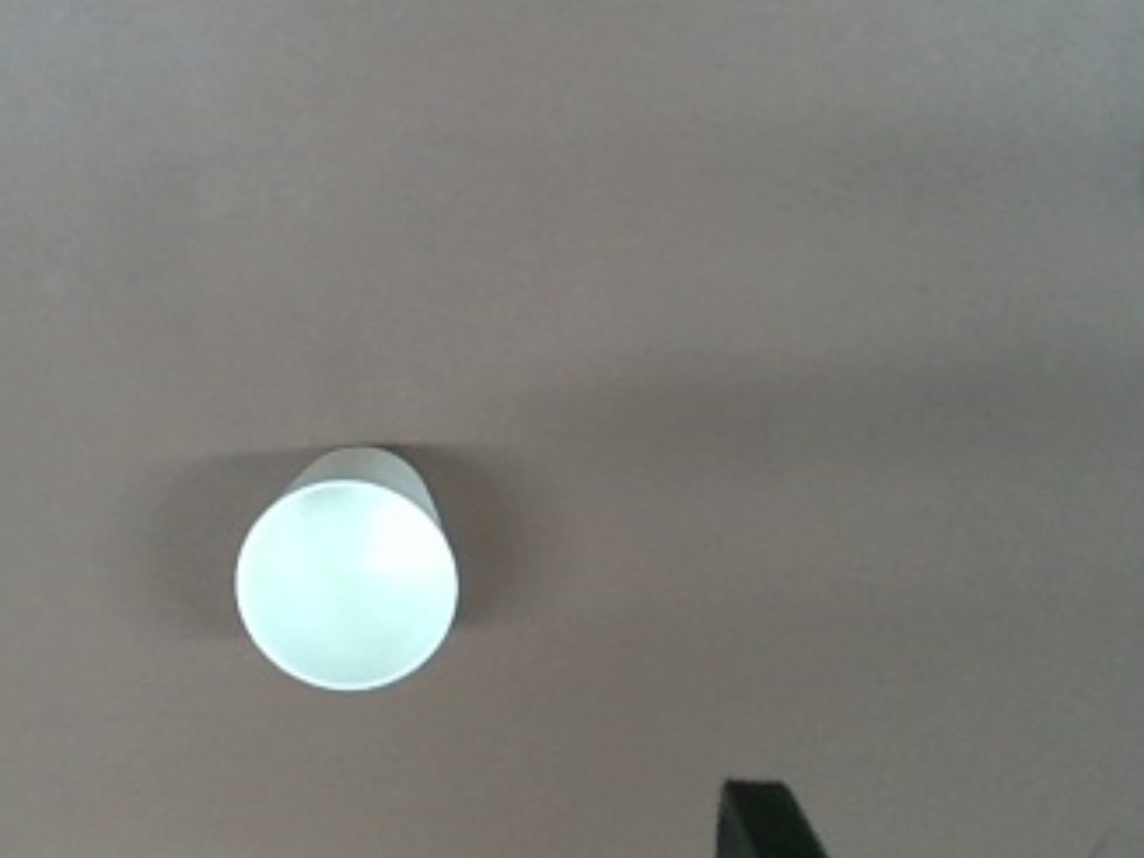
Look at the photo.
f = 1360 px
To fit around the cup at pixel (348,579), the fingers should spread 8.0 cm.
